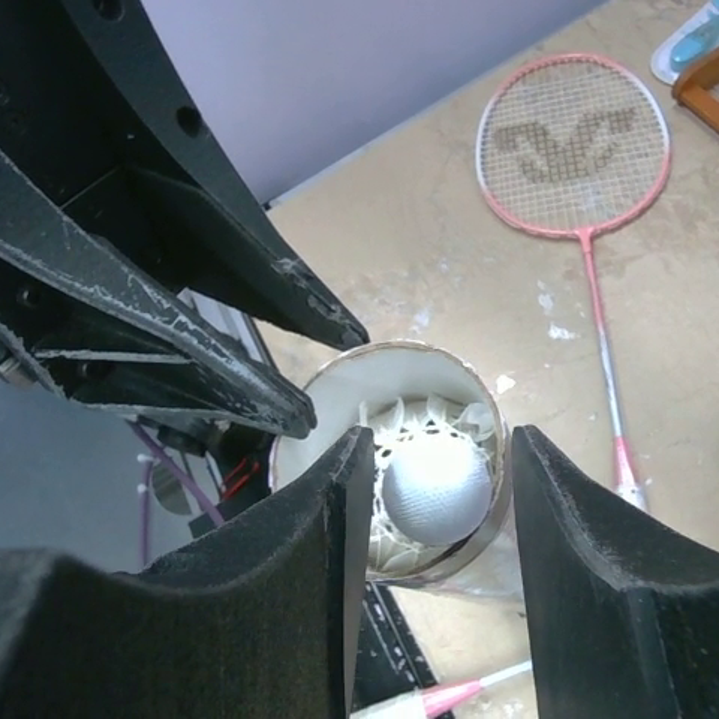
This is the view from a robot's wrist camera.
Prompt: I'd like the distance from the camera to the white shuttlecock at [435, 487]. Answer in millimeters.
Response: Somewhere near 155 millimeters.

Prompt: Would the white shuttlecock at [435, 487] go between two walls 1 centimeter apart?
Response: Nope

